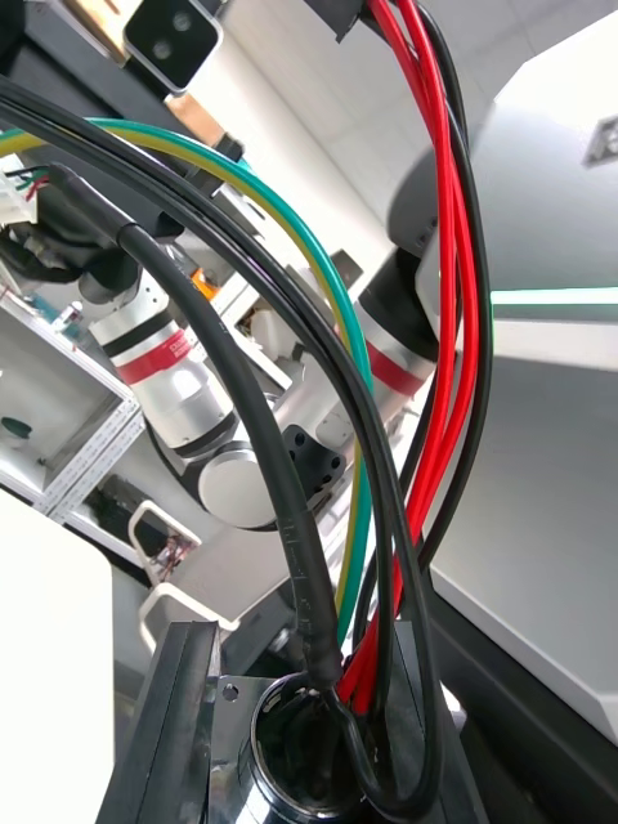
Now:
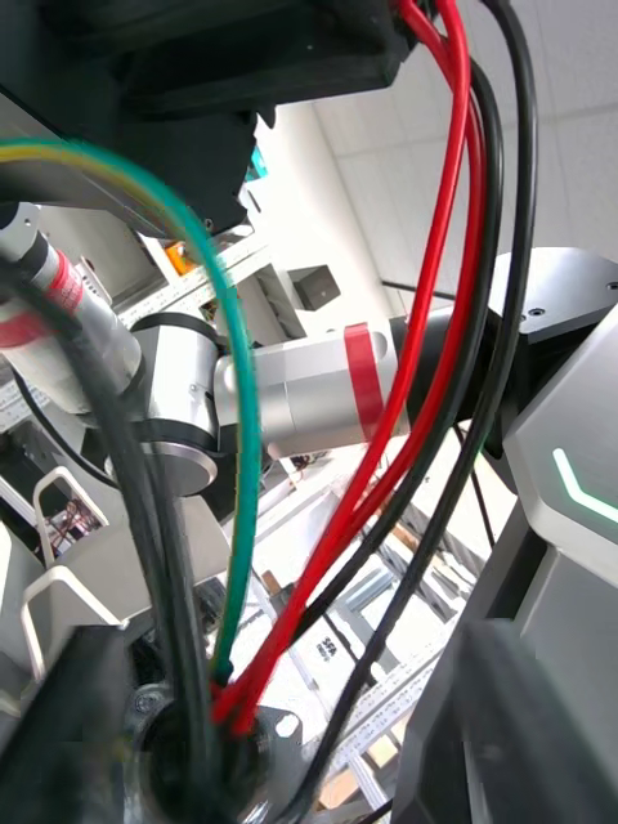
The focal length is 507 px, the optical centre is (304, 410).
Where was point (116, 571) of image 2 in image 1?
[220, 578]
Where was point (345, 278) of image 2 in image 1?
[366, 256]
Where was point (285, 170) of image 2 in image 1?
[277, 173]
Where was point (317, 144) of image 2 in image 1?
[300, 138]
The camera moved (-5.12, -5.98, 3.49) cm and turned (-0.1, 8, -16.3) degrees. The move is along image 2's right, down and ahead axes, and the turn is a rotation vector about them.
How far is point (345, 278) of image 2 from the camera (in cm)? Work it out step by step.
Match in image 1: (366, 256)
Lens distortion: small
Without the rotation = (366, 256) rotated by (0.1, -8, 16.3) degrees = (336, 270)
Parallax in x = 336 - 345 = -9 px, too small to triangulate
Depth: about 306.9 cm
